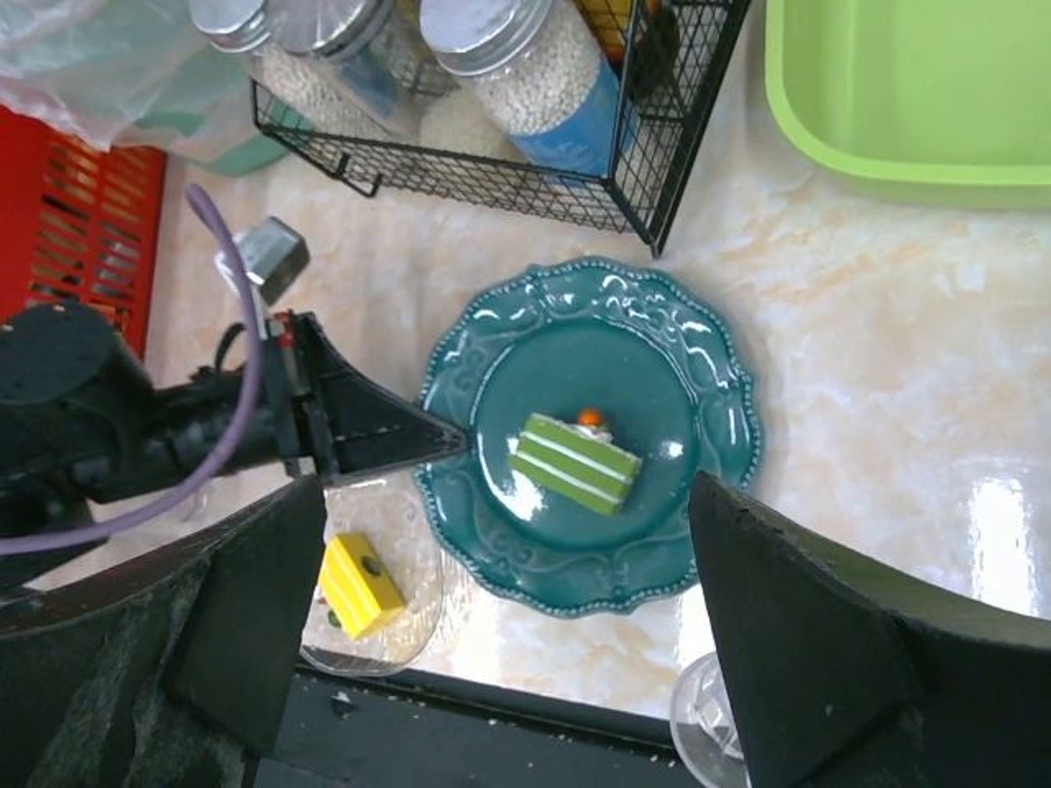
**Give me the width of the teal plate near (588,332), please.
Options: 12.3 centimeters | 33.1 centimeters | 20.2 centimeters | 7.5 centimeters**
20.2 centimeters

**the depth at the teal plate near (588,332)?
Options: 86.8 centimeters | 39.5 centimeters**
39.5 centimeters

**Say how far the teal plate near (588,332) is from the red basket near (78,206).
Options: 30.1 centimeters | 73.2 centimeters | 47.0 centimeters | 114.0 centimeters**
47.0 centimeters

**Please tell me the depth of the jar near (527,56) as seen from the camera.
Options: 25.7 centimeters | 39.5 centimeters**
25.7 centimeters

